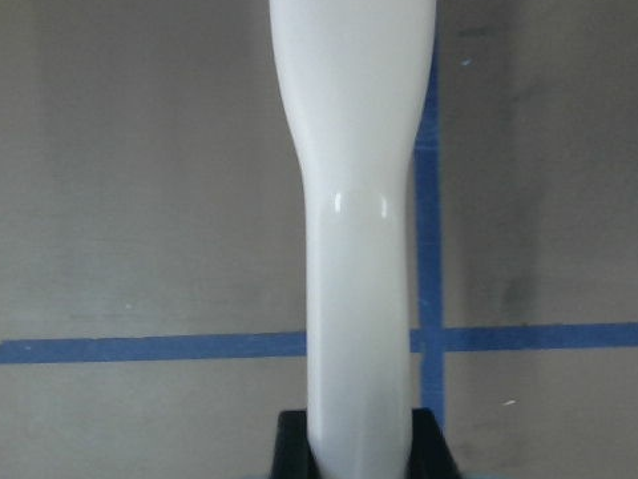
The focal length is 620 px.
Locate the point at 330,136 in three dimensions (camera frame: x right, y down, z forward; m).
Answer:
(0.002, -0.022, 0.133)

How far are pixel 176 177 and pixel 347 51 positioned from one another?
0.127m

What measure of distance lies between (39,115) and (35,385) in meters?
0.110

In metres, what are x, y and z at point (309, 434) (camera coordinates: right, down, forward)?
(-0.002, 0.043, 0.136)

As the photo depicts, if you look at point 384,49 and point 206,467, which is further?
point 206,467

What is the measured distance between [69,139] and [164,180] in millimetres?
40

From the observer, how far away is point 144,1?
0.753 ft

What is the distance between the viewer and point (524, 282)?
0.808ft

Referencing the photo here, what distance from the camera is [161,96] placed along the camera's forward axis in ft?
0.771

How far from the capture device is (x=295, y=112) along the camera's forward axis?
0.138m

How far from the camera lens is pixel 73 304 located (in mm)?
247

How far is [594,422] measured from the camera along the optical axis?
0.838 feet

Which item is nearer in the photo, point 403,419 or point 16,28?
point 403,419

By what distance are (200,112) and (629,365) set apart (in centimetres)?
19.8

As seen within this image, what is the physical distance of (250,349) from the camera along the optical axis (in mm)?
250

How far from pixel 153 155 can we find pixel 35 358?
3.83 inches

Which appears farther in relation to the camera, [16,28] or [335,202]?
[16,28]

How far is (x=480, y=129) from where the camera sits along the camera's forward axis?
237mm

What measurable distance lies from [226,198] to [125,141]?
45 millimetres

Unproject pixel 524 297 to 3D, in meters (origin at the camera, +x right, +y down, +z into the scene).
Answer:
(0.082, 0.023, 0.247)

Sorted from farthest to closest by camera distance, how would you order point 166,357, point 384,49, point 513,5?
point 166,357 → point 513,5 → point 384,49

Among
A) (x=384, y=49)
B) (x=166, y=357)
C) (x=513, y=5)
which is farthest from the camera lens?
(x=166, y=357)

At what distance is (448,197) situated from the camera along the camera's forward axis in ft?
0.791
